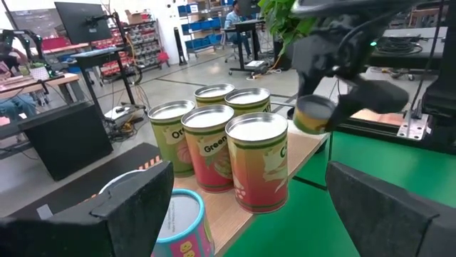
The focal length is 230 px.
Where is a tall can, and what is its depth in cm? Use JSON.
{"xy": [249, 100], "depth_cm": 32.4}
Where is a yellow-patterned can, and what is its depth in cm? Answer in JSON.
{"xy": [209, 95], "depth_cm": 36.9}
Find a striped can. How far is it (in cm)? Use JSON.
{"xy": [184, 239], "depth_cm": 18.5}
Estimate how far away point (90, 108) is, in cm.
223.3
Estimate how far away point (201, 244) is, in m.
0.201
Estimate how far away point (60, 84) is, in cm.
239.3
